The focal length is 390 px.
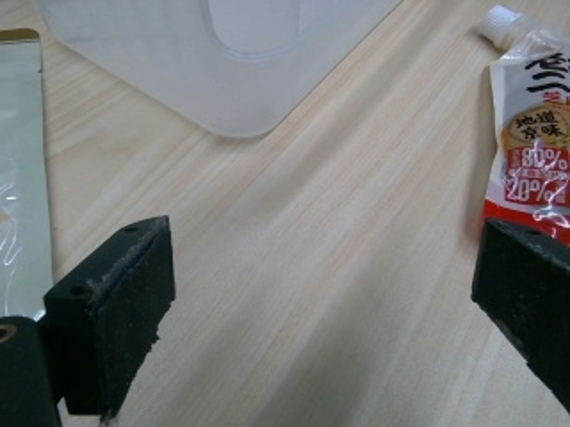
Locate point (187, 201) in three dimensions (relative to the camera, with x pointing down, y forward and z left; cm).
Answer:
(-0.5, 15.4, 3.8)

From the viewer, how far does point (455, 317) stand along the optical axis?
0.454ft

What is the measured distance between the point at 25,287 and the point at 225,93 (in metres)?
0.093

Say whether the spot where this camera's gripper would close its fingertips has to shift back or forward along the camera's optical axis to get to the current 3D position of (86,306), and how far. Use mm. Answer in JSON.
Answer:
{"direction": "back", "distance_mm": 52}

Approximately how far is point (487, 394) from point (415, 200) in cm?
7.7

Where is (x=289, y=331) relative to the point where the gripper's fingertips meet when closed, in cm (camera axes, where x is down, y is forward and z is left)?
(3.3, 1.8, 1.0)

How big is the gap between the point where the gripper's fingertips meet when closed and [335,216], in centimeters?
4.5

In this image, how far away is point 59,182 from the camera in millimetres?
153

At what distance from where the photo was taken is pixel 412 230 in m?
0.156

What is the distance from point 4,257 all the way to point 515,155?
0.661 feet

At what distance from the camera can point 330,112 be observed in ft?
0.617

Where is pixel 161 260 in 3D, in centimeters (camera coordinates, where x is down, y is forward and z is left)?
(1.1, 8.9, 2.8)

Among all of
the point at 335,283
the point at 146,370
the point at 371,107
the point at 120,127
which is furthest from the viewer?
the point at 371,107

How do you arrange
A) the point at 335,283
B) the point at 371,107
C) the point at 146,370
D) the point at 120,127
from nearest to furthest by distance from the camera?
the point at 146,370 → the point at 335,283 → the point at 120,127 → the point at 371,107

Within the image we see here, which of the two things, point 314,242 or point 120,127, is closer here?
point 314,242

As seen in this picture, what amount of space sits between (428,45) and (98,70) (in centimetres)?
18.2

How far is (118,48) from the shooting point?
0.158 meters

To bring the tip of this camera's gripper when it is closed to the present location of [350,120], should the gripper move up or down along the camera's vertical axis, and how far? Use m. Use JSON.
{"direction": "up", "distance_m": 0.053}

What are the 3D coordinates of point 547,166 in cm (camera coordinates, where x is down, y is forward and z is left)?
(-2.0, 15.9, -11.0)

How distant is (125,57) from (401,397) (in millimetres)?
165

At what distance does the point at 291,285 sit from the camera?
14.0cm

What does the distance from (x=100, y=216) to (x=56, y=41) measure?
0.111 metres

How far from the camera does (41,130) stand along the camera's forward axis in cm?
16.2

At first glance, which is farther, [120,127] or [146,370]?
[120,127]

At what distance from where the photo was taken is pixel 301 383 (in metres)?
0.123

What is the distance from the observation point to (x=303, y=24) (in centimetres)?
14.0

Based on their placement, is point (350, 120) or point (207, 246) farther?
point (350, 120)
